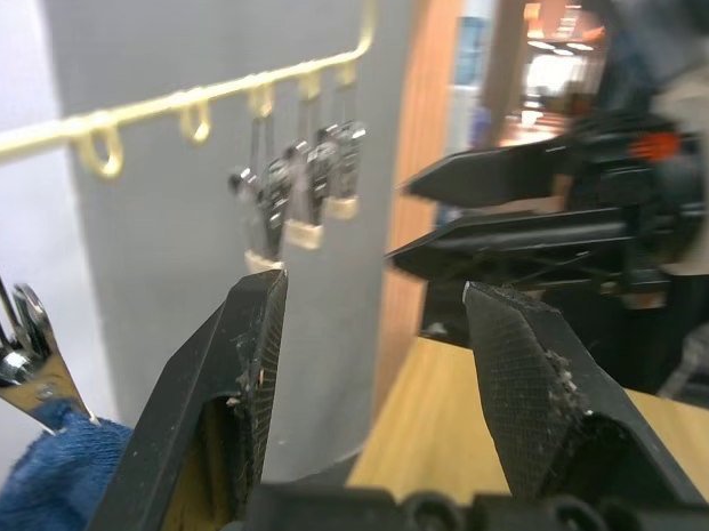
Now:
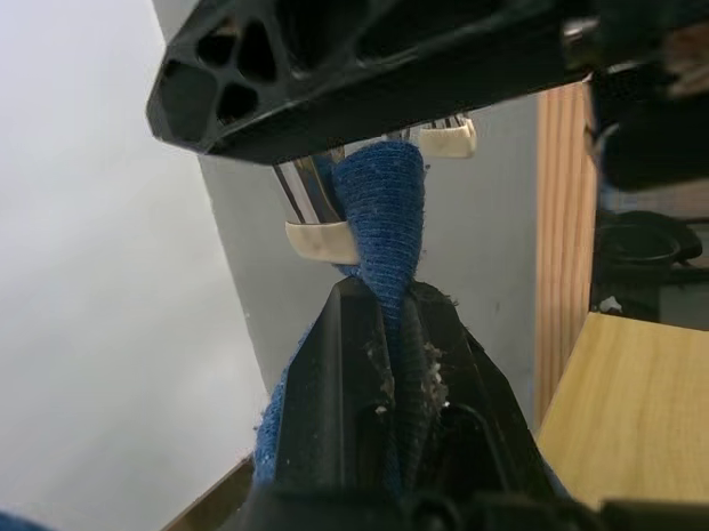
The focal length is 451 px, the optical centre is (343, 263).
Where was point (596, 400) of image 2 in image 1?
[416, 402]
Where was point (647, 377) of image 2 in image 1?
[450, 385]
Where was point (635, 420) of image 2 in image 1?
[439, 416]
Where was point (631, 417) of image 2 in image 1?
[437, 413]
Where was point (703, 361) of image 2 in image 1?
hidden
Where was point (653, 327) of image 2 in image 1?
[458, 349]
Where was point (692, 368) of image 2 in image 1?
hidden
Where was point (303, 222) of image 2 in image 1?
moved
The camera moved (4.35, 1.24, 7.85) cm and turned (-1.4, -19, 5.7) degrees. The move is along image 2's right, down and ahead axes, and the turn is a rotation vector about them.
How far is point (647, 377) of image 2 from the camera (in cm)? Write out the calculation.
Match in image 1: (450, 385)
Lens distortion: small
Corrected for the turn = (450, 385) rotated by (1.4, 19, -5.7) degrees = (641, 370)
Disparity in y = 370 - 377 = -7 px, too small to triangulate
Depth ≈ 35.1 cm
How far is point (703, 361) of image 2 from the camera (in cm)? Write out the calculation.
Match in image 1: hidden, so can't triangulate
Depth ≈ 34.8 cm
